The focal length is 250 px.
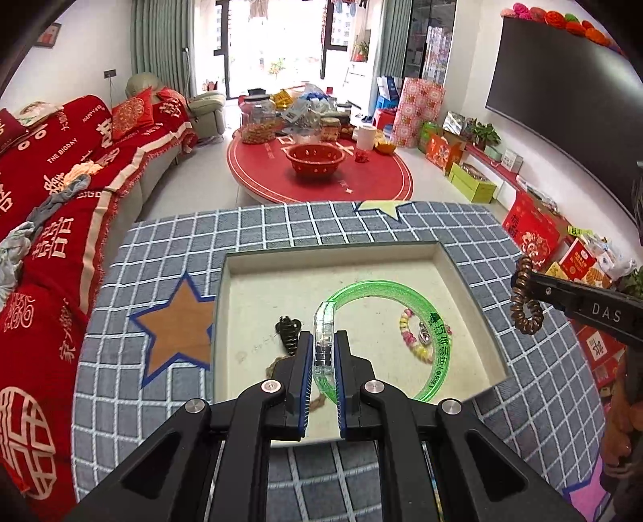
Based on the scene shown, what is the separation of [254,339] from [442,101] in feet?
8.766

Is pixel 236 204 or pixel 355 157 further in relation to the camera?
pixel 236 204

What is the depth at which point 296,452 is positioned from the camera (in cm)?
17.7

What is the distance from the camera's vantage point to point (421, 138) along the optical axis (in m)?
2.133

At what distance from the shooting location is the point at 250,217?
1.267ft

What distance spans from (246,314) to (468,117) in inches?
109.33

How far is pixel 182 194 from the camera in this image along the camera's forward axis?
55.90 inches

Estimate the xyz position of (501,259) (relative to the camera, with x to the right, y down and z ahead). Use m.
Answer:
(0.319, -0.027, 0.366)

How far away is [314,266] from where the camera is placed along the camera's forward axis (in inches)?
12.36

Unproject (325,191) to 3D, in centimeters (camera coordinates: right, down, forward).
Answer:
(0.3, -23.4, 67.3)

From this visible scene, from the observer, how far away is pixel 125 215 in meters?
0.855

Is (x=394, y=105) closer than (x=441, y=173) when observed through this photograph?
No

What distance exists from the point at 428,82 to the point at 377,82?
0.895 m

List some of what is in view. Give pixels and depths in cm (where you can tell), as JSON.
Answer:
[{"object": "grey checked cloth", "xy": [281, 225], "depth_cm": 37.7}, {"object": "black clip", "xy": [287, 327], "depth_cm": 23.2}, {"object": "clear green bangle", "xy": [402, 293]}, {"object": "shallow tray", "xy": [334, 251], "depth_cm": 30.5}, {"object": "round red table", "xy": [301, 190], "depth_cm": 66.8}, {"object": "red sofa", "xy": [60, 181]}]

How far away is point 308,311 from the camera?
0.274 m

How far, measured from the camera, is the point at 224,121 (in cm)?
192.0

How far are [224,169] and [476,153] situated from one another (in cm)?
207.2
